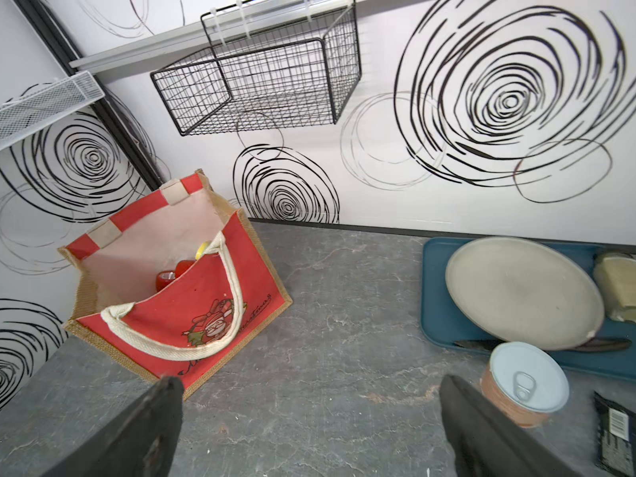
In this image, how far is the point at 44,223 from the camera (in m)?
0.604

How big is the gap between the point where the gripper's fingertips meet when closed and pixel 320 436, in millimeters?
351

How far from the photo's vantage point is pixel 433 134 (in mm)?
489

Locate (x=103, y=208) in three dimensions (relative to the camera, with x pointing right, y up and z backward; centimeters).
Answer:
(-58.5, 7.7, -71.2)

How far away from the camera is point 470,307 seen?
43.7 centimetres

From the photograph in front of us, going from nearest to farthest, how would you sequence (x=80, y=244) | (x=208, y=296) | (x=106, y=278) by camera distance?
(x=208, y=296) → (x=80, y=244) → (x=106, y=278)

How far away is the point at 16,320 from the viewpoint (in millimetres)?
573

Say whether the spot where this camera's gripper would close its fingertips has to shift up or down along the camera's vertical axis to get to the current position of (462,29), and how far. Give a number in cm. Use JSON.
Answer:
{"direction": "up", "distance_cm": 32.5}

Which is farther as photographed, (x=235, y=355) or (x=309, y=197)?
(x=309, y=197)

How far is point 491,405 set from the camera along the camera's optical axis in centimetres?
7.8

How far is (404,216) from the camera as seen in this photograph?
0.621 metres

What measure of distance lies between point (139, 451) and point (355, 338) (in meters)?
0.420

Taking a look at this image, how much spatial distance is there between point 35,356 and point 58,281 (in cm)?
16.4

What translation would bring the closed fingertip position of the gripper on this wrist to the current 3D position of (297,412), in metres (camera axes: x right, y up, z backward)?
(-0.029, -0.194, -0.308)

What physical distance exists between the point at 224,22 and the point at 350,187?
0.374 meters

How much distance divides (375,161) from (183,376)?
20.44 inches

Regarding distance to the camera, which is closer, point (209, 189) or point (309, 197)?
point (209, 189)

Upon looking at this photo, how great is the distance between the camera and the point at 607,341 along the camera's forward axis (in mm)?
373

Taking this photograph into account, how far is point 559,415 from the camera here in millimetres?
338

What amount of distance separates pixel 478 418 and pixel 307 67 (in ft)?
1.729

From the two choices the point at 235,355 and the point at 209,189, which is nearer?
the point at 209,189

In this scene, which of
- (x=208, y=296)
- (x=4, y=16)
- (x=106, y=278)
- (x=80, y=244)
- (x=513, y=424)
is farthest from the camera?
(x=4, y=16)

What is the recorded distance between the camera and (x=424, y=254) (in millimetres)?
541

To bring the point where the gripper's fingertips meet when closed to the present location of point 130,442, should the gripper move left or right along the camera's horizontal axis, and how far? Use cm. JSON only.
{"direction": "left", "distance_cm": 4.7}

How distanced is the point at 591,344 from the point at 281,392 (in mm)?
449

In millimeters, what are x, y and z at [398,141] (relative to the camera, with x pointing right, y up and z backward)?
(155, 175, -519)

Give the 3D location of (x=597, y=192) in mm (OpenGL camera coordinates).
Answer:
(465, 71, -453)
